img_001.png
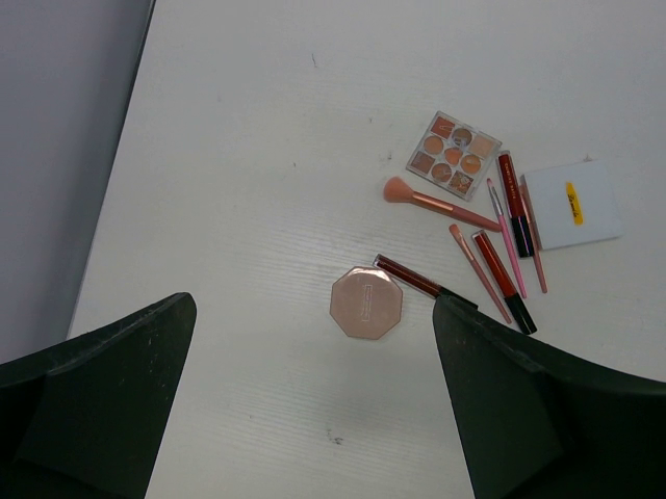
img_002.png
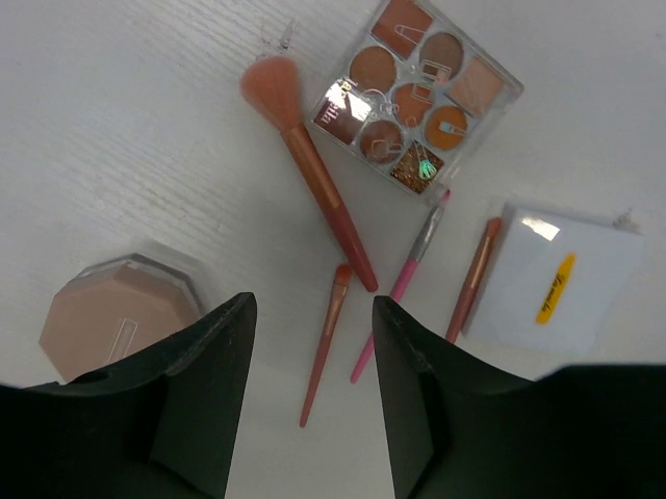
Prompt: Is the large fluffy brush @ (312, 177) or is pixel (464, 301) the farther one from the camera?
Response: pixel (464, 301)

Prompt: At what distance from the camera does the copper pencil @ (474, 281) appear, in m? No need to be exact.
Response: 0.21 m

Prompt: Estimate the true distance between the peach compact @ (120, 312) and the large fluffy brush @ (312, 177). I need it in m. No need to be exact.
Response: 0.10 m

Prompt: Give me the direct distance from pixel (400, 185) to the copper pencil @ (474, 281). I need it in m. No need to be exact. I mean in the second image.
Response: 0.06 m

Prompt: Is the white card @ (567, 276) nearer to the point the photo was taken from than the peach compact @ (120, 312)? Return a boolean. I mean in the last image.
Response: false

